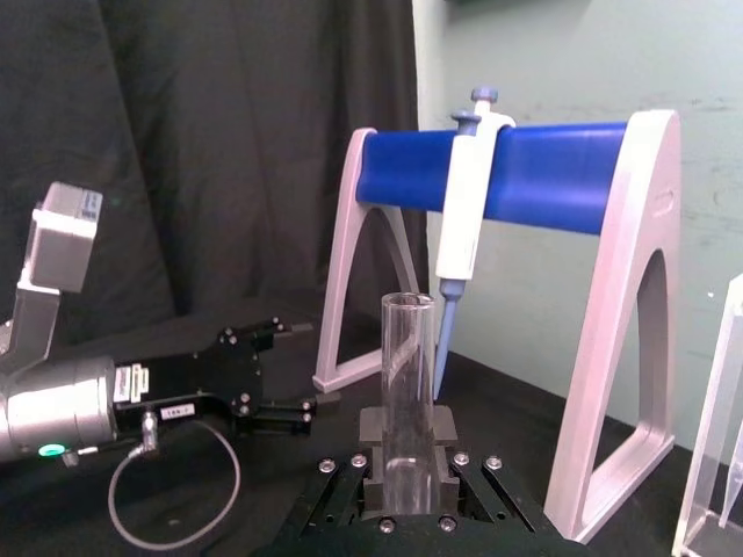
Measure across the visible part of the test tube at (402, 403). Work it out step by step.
Real size ≈ 1.5 cm
Opposite edges: (384, 404), (432, 403)
Apparent size = √((432 − 384)² + (404 − 403)²) = 48 px
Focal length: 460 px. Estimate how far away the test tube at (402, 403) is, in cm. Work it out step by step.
Depth = focal length × real size / apparent size = 460 × 1.5 / 48 = 14.4 cm
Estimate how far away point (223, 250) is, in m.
0.775
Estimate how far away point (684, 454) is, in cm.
38.5
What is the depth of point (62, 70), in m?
0.575
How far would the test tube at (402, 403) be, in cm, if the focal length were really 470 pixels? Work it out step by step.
Depth = focal length × real size / apparent size = 470 × 1.5 / 48 = 14.7 cm
